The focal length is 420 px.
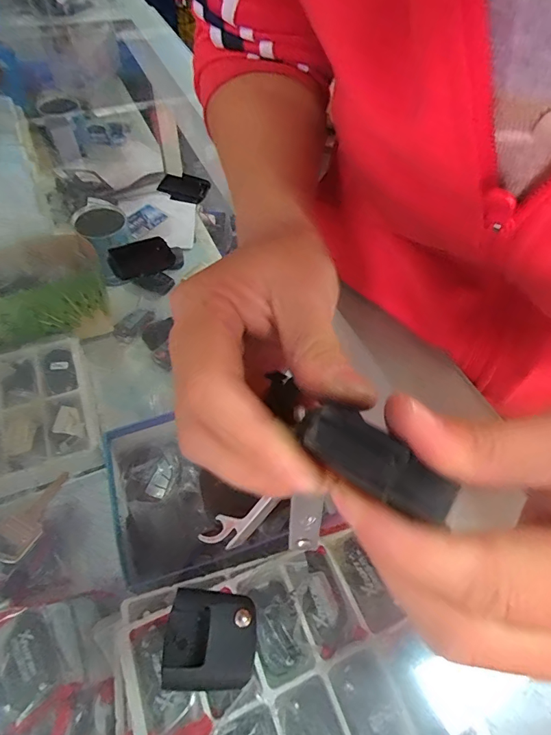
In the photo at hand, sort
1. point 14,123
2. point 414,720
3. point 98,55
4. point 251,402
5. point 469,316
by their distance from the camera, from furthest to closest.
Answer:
point 14,123, point 98,55, point 414,720, point 469,316, point 251,402

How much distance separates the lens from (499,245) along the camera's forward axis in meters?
0.16

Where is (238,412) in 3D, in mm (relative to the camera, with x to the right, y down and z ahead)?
(-10, 12, 114)

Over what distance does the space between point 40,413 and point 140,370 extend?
0.16 metres

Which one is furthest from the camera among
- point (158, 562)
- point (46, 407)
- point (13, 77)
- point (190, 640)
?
point (13, 77)

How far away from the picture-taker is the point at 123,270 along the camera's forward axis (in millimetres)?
289

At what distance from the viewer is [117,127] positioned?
92.2 cm

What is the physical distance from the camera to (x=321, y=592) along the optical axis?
356mm

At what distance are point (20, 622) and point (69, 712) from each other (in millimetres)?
86

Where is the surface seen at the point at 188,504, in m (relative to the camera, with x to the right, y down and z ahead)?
(-0.100, 0.157, 0.477)

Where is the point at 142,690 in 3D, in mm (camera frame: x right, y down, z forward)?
(-99, 241, 311)

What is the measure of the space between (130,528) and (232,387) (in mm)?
397

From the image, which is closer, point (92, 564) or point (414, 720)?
point (414, 720)

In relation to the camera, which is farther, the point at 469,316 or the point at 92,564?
the point at 92,564

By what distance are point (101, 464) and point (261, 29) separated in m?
0.44

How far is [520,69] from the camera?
0.376ft

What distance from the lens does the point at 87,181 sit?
0.81 meters

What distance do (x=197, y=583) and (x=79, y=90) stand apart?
974 millimetres

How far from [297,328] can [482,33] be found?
0.09 metres

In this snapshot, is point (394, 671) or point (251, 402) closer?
point (251, 402)

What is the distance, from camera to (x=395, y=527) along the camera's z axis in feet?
0.32

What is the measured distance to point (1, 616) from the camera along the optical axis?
0.38 meters

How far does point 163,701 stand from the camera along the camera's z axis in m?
0.31
